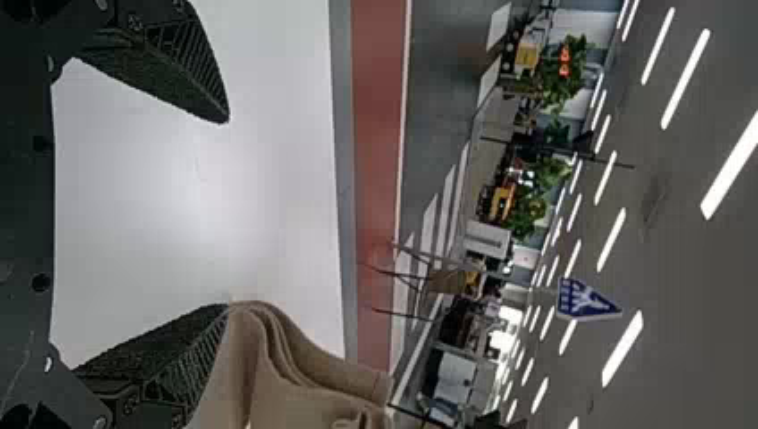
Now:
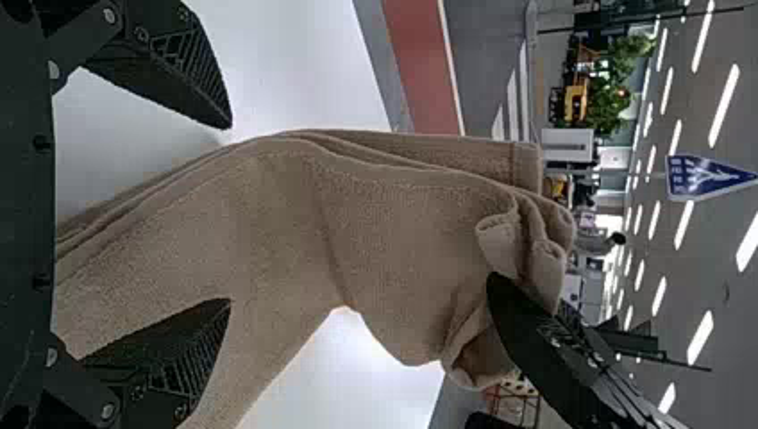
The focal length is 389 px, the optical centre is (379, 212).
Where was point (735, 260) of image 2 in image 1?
[601, 377]
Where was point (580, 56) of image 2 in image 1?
[512, 162]
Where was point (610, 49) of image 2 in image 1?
[537, 163]
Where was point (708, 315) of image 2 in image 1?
[575, 421]
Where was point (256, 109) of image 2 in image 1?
[254, 266]
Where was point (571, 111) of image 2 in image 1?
[496, 210]
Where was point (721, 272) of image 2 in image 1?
[589, 385]
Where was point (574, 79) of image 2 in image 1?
[504, 182]
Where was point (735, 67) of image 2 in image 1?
[623, 210]
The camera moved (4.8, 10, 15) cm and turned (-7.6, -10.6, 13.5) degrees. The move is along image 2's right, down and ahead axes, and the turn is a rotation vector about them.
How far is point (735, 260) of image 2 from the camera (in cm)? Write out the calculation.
Match in image 1: (601, 377)
Lens distortion: small
Without the rotation = (601, 377) rotated by (7.6, 10.6, -13.5) degrees = (728, 268)
Disparity in y = 268 − 260 = 8 px, too small to triangulate
Estimated depth ≈ 438.6 cm
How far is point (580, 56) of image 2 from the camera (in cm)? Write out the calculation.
Match in image 1: (512, 162)
Lens distortion: small
Without the rotation = (512, 162) rotated by (7.6, 10.6, -13.5) degrees = (580, 59)
Disparity in y = 59 − 56 = 3 px, too small to triangulate
Estimated depth ≈ 969.4 cm
